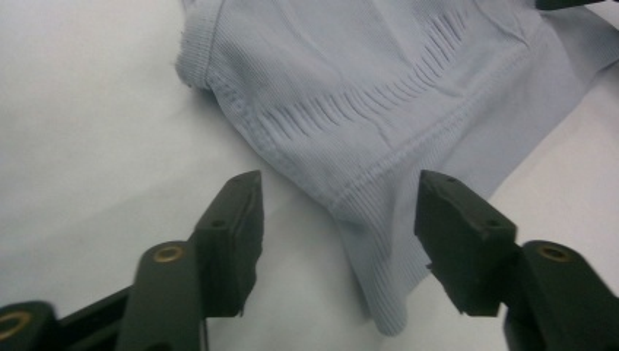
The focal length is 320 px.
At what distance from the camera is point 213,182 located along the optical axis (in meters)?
0.13

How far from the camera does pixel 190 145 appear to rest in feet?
0.45

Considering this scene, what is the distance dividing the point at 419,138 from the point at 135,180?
0.11 metres

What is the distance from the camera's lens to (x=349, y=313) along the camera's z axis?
129mm

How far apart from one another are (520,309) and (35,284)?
0.14 meters

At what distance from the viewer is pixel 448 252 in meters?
0.08

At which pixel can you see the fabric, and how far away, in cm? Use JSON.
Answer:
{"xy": [378, 103], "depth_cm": 12.9}

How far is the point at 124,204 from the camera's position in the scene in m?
0.12

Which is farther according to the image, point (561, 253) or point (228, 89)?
point (228, 89)

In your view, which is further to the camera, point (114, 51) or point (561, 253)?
point (114, 51)

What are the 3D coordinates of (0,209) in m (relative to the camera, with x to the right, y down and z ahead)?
(-0.108, 0.012, 0.110)

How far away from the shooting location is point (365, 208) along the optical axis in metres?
0.11

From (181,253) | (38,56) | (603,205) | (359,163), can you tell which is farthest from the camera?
(603,205)

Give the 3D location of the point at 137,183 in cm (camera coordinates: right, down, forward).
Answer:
(-6.8, 0.3, 12.6)

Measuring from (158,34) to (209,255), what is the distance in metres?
0.13

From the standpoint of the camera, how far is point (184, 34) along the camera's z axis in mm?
119

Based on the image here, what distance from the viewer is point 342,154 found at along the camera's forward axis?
0.11 m

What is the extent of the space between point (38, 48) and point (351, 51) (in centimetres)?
13.6
